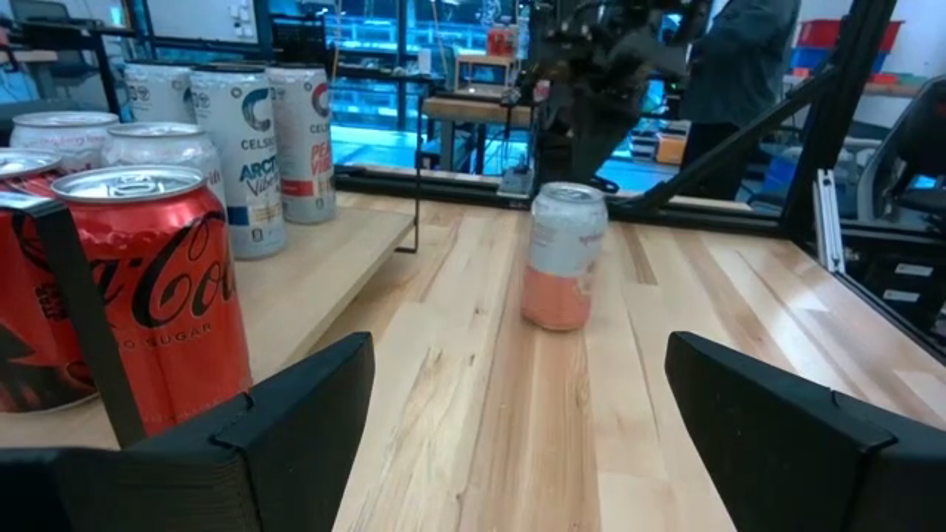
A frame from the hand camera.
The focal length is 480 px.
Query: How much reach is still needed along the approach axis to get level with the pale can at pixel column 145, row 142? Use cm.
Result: 20.1cm
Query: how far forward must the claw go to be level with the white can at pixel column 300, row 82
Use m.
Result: 0.360m
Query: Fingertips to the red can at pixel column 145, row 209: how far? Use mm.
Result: 174mm
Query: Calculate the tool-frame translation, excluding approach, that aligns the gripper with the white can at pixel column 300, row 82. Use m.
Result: Left: 0.169m, then up: 0.069m
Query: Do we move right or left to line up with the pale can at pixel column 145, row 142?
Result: Left
